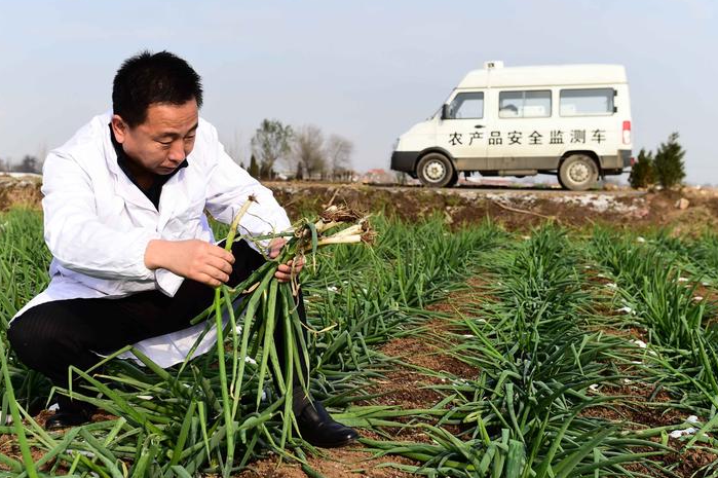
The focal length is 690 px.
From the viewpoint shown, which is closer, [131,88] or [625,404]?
[131,88]

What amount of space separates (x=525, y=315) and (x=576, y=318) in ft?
0.77

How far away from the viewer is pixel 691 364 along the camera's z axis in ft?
7.25

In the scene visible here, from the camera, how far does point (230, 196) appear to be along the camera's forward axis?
2.03 m

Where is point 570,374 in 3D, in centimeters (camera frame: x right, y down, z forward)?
(60, 38, 195)

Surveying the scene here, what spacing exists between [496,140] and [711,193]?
2.98 m

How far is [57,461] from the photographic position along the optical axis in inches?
52.1

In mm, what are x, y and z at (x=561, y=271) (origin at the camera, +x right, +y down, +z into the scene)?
(1017, 166, 3500)

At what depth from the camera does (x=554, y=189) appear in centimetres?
1011

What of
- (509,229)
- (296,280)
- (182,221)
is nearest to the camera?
(296,280)

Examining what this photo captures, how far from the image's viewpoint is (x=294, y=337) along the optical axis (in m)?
1.55

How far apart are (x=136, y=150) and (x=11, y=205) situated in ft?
24.8

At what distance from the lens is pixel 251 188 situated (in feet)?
6.73

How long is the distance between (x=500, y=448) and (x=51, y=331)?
3.57ft

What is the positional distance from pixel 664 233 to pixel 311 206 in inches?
135

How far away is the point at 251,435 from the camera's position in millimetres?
1579

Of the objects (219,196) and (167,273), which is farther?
(219,196)

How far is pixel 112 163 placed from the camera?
5.89ft

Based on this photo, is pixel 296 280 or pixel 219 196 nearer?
pixel 296 280

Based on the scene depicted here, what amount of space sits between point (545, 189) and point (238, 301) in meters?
8.58

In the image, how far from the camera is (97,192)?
1.77 metres

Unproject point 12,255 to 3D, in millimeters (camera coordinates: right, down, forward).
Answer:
(-1696, 80, 3325)

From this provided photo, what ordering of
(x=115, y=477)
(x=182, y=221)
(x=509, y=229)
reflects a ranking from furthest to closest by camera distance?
(x=509, y=229) > (x=182, y=221) > (x=115, y=477)
